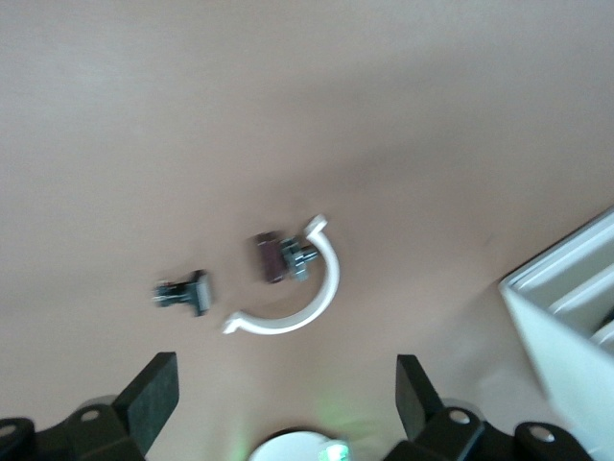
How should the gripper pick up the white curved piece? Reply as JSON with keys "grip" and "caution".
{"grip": "pinch gently across the thickness of the curved band", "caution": "avoid bumping the small dark part next to it"}
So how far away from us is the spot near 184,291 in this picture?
The camera is 47 centimetres from the spot near 184,291.
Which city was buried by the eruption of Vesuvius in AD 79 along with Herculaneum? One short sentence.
Pompeii was buried by the eruption.
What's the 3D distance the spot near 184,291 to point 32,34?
Close to 30 centimetres.
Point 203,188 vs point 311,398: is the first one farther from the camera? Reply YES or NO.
NO
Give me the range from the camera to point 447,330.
The camera is 61 centimetres from point 447,330.
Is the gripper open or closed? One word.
Open
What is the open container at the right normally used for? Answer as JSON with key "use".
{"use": "holding or storing items"}
